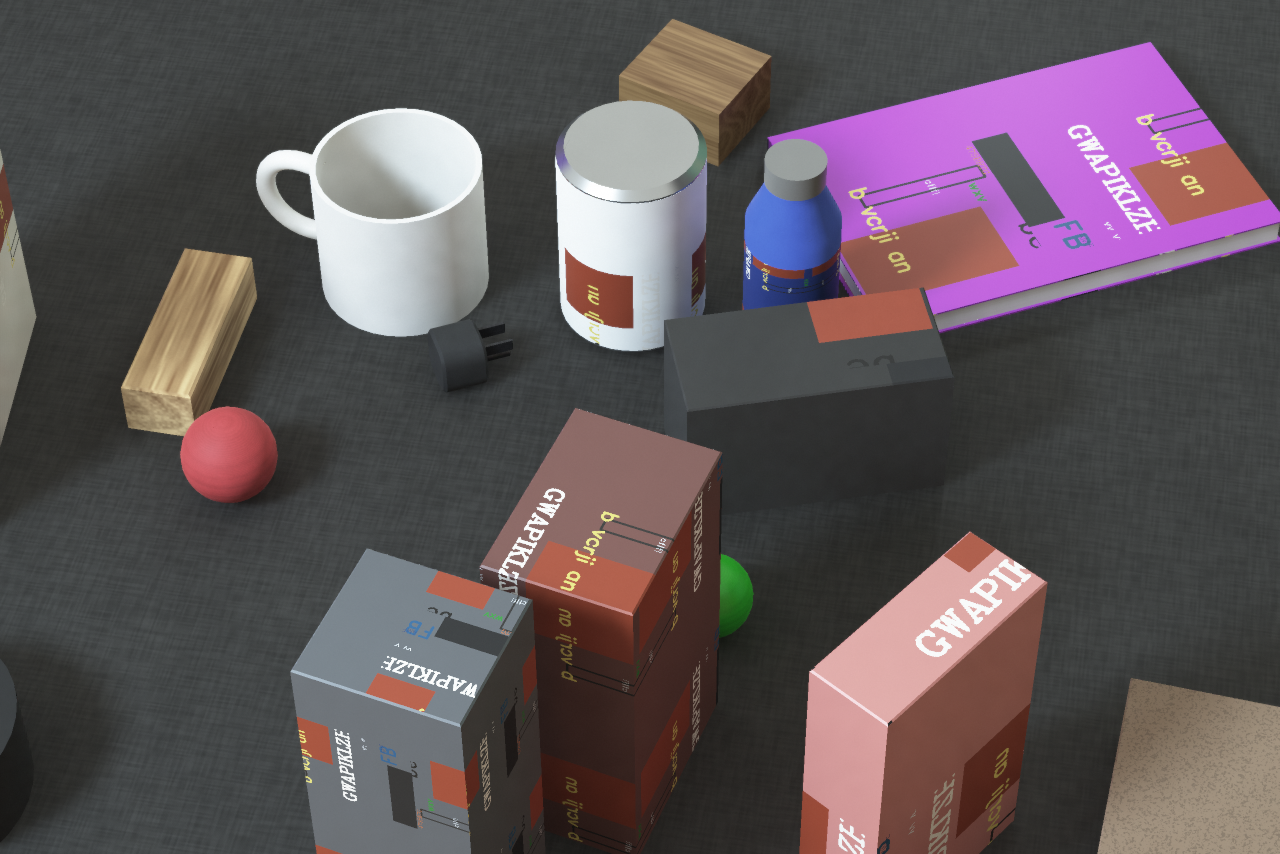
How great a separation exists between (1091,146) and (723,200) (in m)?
0.199

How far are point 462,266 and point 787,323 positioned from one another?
185 millimetres

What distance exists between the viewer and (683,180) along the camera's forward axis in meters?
1.440

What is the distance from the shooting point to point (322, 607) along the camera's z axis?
139.8 centimetres

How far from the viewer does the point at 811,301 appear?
4.682ft

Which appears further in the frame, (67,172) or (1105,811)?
(67,172)

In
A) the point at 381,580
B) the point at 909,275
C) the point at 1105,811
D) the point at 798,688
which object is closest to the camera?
the point at 381,580

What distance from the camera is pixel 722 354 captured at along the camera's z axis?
4.603 feet

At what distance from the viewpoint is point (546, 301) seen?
1.538 m

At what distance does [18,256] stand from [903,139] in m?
0.469

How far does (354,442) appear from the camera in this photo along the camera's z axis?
147.0 centimetres

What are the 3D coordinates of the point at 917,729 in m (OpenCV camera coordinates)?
(0.109, 0.118, 1.169)

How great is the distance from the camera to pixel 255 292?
5.035 ft

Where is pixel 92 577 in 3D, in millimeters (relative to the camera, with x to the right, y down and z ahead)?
(-259, 71, 1412)

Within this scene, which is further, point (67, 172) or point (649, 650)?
point (67, 172)

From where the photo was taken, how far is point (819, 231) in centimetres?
143.6

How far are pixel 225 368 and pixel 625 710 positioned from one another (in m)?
0.374

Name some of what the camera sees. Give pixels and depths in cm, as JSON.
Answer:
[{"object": "ball", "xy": [229, 454], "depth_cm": 141.1}, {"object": "mug", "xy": [393, 255], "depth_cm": 148.0}]
